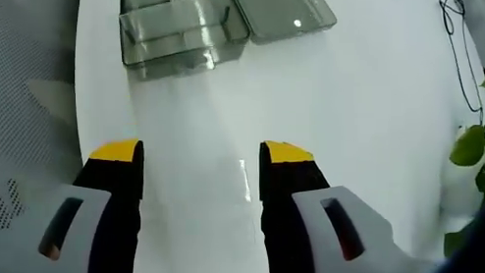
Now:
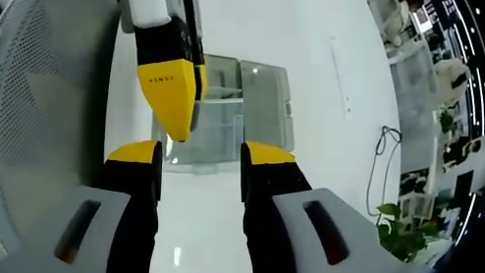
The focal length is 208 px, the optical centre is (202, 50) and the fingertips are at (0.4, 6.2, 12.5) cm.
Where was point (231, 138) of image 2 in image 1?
[234, 28]
